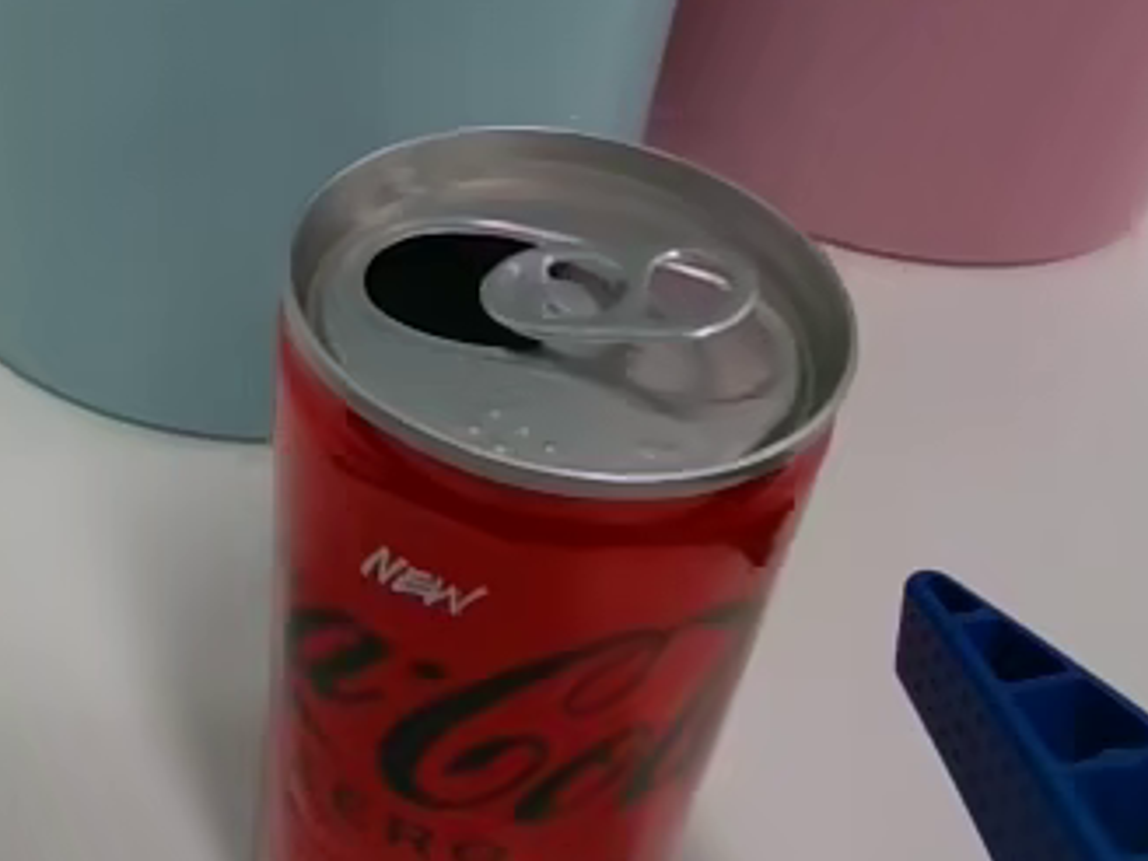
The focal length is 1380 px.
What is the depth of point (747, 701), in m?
0.213
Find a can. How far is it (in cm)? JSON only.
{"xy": [540, 484], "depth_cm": 10.7}
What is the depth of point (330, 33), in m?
0.205
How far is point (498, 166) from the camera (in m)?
0.143
